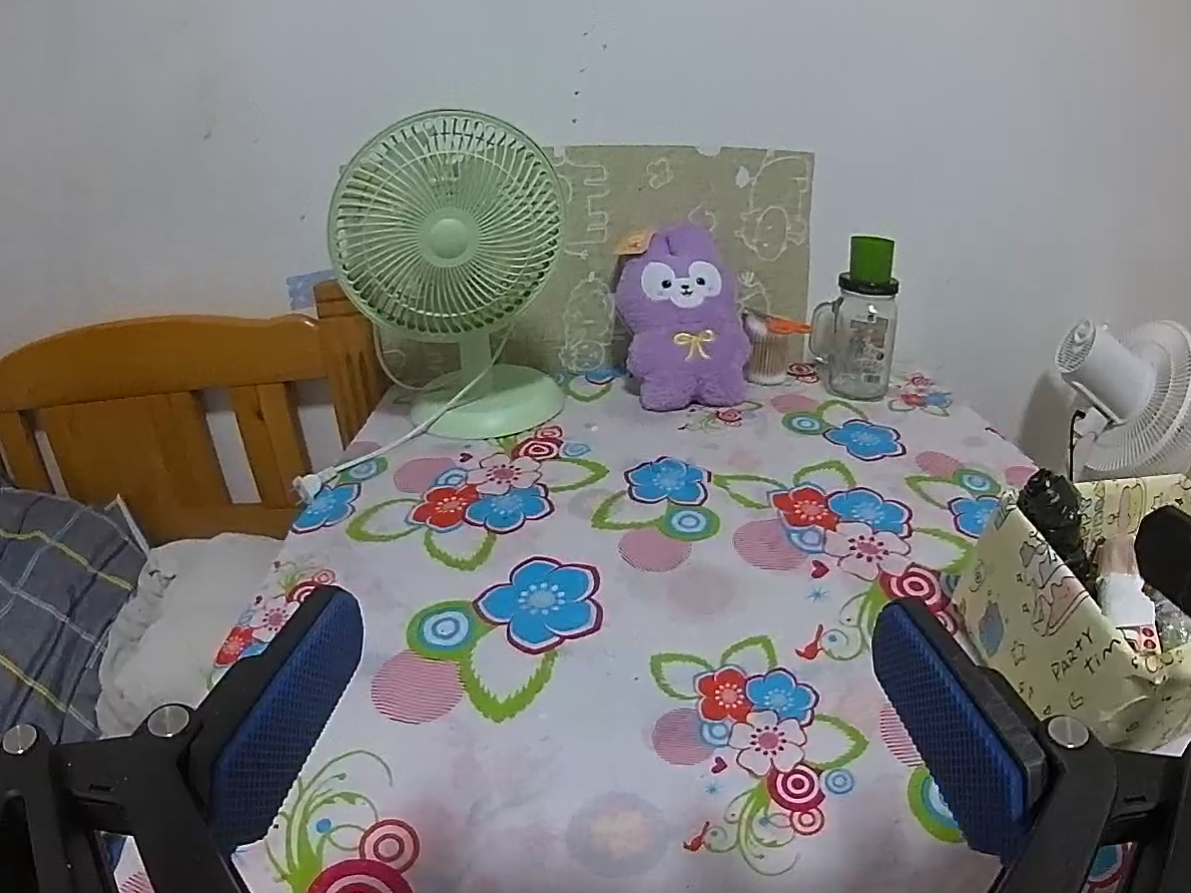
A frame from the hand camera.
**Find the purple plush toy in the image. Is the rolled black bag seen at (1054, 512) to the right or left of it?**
Right

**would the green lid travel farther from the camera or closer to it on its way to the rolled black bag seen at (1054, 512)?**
Closer

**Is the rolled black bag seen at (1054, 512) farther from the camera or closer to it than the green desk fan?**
Closer

